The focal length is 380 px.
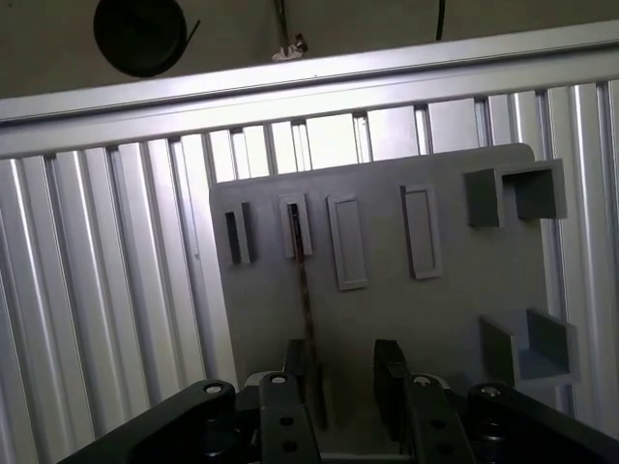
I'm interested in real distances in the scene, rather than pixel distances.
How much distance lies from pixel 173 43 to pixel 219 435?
109.3cm

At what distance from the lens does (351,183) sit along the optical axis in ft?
0.773

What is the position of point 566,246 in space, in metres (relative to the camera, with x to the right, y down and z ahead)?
(0.169, 0.007, 0.250)

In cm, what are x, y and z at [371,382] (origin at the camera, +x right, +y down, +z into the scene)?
(4.0, 9.5, 24.7)

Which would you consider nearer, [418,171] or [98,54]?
[418,171]

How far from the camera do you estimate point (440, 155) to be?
9.35 inches

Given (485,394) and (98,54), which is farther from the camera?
(98,54)

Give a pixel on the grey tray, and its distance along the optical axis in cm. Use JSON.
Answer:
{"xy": [456, 280], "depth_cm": 24.3}

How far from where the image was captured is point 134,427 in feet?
0.281

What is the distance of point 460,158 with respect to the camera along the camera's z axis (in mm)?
238

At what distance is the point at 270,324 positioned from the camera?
242 millimetres

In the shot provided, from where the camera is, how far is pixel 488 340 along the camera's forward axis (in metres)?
0.237

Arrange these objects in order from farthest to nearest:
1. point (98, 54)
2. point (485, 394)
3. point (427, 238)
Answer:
point (98, 54)
point (427, 238)
point (485, 394)

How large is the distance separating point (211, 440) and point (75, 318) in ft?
0.632

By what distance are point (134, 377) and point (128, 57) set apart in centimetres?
99.0

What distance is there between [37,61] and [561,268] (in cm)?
127.1

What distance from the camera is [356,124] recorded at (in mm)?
245

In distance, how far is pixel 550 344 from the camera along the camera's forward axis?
8.94 inches
